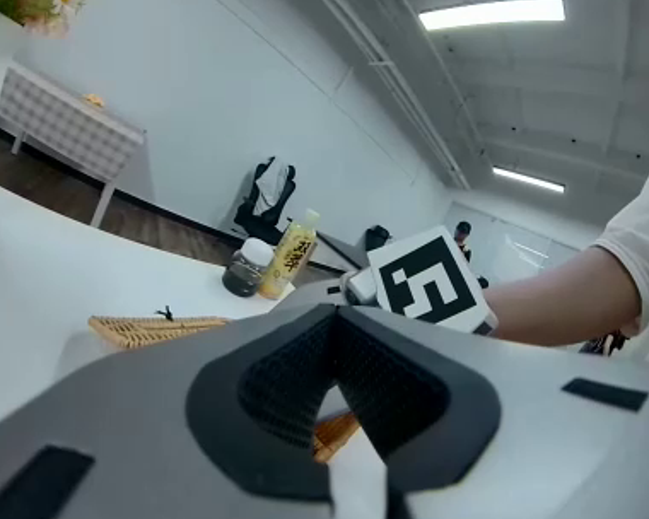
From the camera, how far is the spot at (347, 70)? 255 centimeters
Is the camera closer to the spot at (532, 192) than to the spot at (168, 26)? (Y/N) N
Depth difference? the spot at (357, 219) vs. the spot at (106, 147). 286 centimeters
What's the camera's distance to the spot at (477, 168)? 476 centimeters
